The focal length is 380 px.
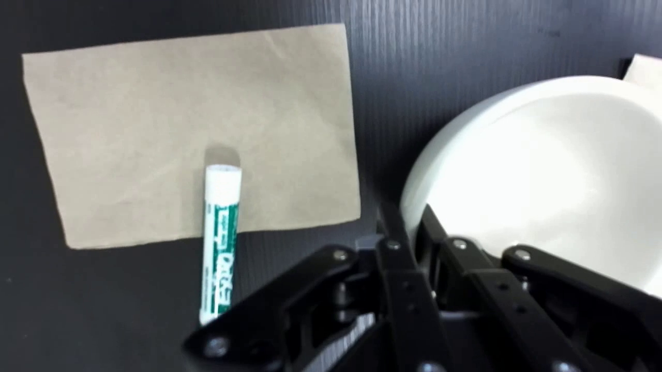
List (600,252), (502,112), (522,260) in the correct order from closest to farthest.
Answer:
1. (522,260)
2. (502,112)
3. (600,252)

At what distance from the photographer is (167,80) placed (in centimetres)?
19.7

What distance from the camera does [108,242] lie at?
21.8 centimetres

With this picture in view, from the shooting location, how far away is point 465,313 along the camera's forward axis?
0.098 m

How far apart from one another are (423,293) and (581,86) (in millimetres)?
100

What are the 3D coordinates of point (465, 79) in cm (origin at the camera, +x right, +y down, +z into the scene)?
(7.1, -5.8, 20.4)

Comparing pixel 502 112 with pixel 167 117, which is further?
pixel 167 117

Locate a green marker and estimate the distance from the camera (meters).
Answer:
(220, 248), 0.203 meters

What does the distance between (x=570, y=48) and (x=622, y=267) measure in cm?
11.5

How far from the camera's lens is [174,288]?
0.744 feet

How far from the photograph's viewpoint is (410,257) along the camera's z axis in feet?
0.391

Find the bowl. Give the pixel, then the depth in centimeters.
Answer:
(547,165), 18.0 centimeters

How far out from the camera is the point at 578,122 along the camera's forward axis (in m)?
0.160

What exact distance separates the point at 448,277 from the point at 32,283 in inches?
9.34

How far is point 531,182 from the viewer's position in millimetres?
185

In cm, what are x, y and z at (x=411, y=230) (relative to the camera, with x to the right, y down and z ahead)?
(3.2, 1.7, 15.5)

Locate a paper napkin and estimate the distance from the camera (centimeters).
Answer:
[197, 119], 20.3 centimeters

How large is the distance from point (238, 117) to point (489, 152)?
0.422 feet

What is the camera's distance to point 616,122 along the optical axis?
15.1 cm

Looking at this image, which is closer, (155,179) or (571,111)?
(571,111)
